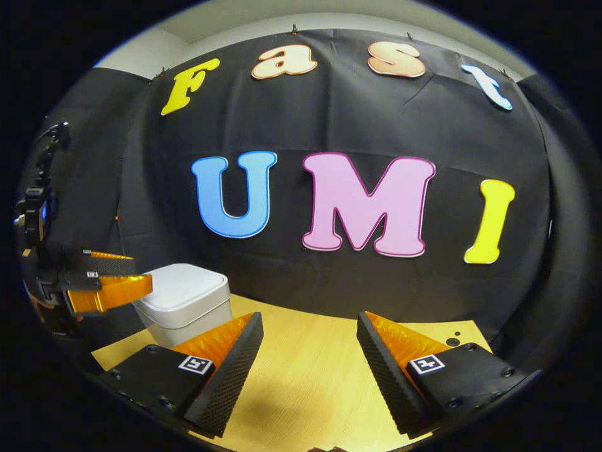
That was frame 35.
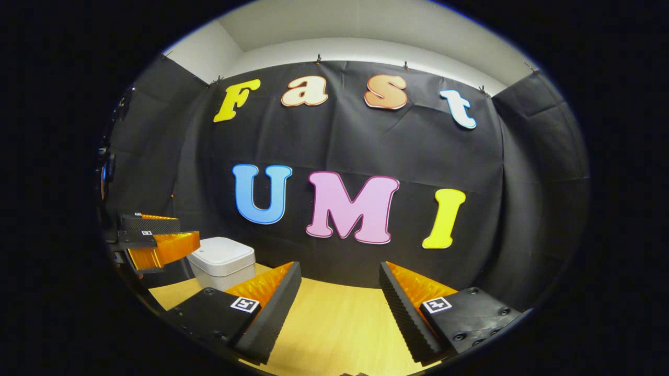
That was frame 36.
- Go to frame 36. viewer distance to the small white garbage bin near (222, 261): 362 mm
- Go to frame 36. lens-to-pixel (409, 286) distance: 91 mm
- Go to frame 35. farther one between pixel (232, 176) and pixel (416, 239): pixel (232, 176)
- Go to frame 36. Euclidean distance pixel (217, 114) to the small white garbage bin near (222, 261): 1054 mm
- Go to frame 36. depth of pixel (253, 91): 751 mm
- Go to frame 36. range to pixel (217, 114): 798 mm
